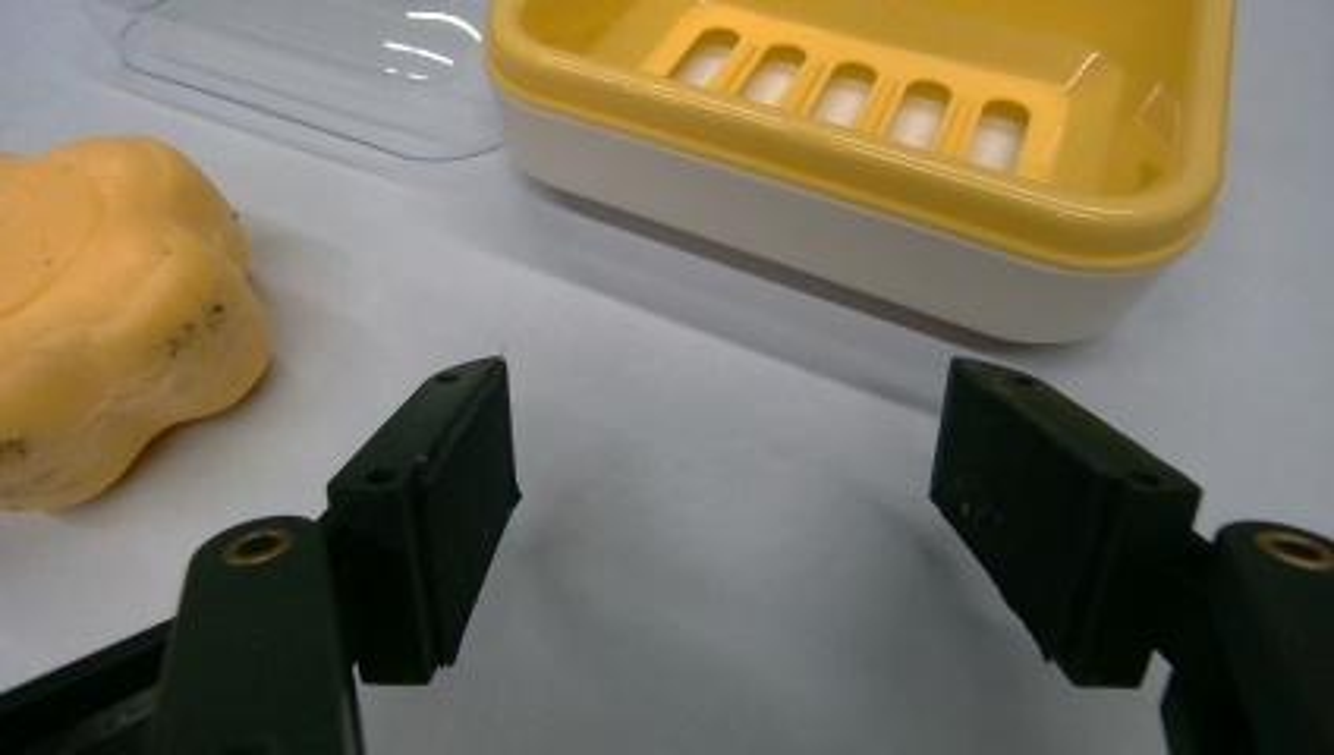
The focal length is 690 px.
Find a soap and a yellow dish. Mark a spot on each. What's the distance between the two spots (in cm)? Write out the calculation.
Soap: pixel (111, 316), depth ≈ 9.8 cm
Yellow dish: pixel (882, 143), depth ≈ 10.5 cm
Difference across the image ≈ 11.7 cm
Depth difference = 10.5 - 9.8 = 0.7 cm
Total distance = sqrt(difference across the image^2 + depth difference^2) = sqrt(11.7^2 + 0.7^2) = 11.7 cm
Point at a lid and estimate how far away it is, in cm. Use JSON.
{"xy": [313, 61], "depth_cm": 18.4}
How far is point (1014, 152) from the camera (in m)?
0.150
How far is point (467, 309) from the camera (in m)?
0.137
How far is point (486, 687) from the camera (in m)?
0.099
